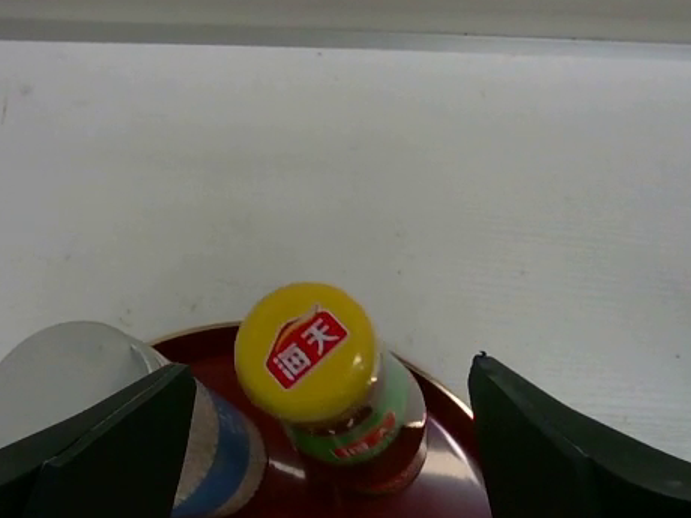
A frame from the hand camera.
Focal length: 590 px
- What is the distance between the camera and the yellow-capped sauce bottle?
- 0.136 m.
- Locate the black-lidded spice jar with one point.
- I don't see a black-lidded spice jar.
